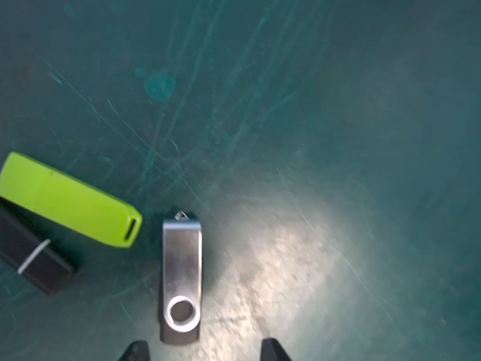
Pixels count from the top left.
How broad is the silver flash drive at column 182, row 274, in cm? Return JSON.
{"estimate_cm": 2}
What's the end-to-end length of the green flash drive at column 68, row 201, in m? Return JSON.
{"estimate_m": 0.06}
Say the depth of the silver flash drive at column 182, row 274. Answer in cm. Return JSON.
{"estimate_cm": 12}
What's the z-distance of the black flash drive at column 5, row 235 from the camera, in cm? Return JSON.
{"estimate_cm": 11}
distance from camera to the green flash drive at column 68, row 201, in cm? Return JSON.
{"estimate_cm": 11}
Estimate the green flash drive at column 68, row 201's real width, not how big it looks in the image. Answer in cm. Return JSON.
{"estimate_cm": 2}
